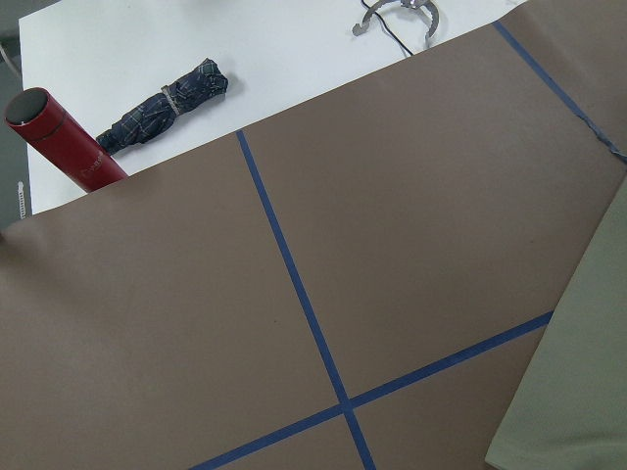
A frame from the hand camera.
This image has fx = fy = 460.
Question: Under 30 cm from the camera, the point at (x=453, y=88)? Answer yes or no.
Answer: No

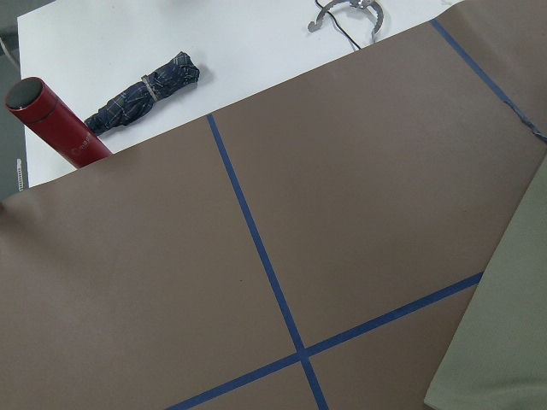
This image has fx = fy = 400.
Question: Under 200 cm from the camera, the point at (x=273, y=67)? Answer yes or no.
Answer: Yes

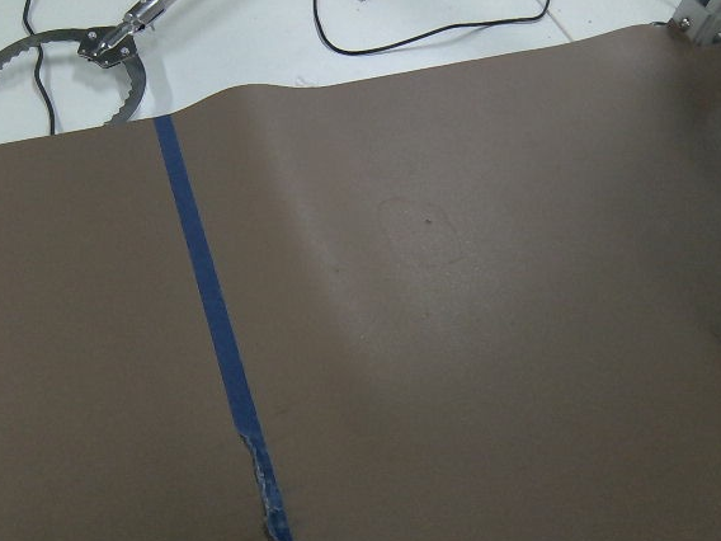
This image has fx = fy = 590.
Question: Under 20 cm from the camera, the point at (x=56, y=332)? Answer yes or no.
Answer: No

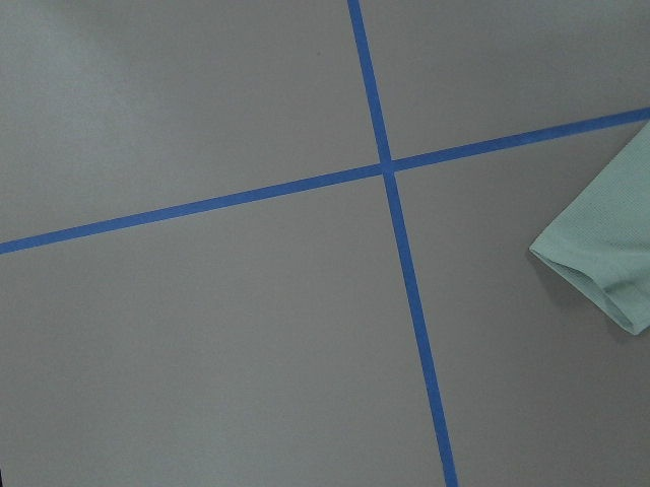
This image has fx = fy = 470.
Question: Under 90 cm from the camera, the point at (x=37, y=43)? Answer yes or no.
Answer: Yes

